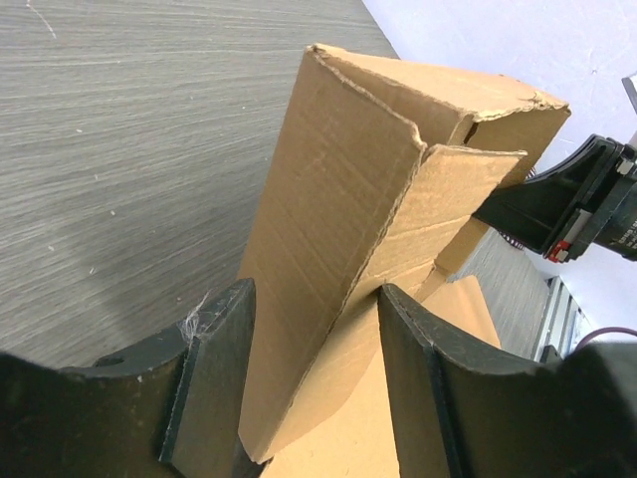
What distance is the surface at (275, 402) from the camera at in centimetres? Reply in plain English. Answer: 17.7cm, roughly.
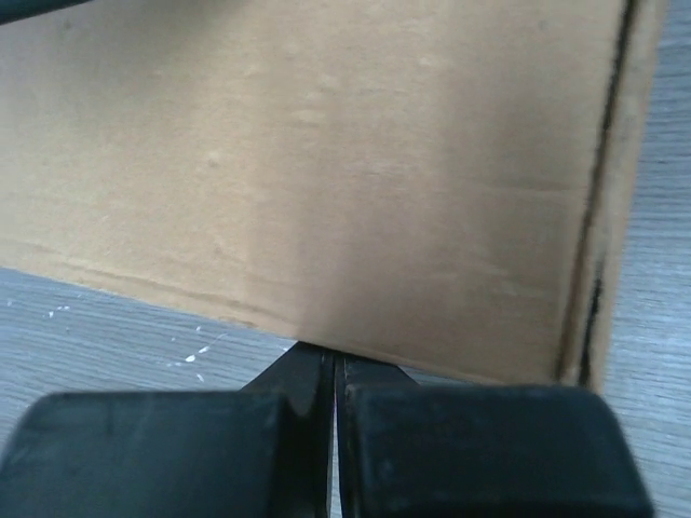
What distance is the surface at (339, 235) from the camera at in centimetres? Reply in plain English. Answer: 10.6cm, roughly.
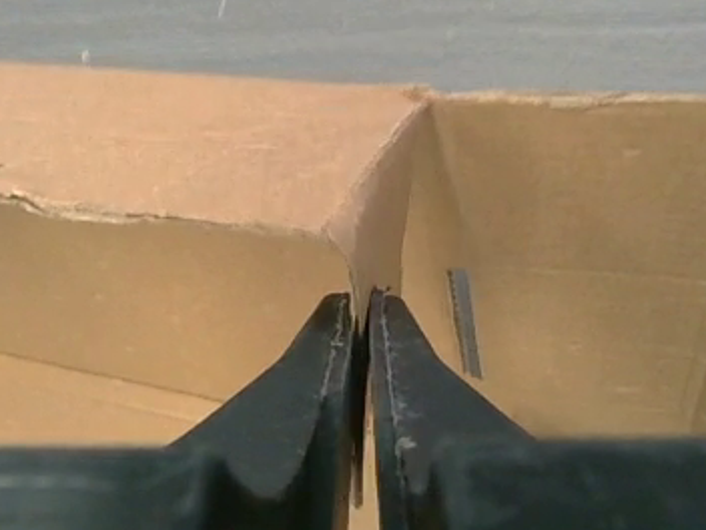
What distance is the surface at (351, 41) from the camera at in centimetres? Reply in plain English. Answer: 38.4cm, roughly.
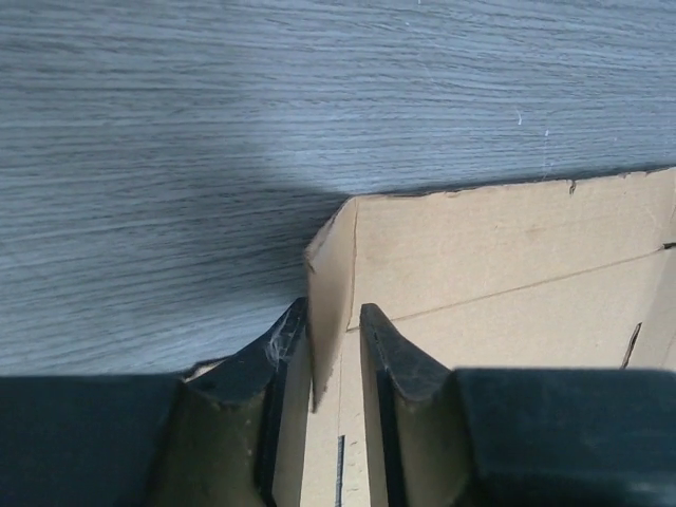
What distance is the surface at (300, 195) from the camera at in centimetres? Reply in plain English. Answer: 14.9cm, roughly.
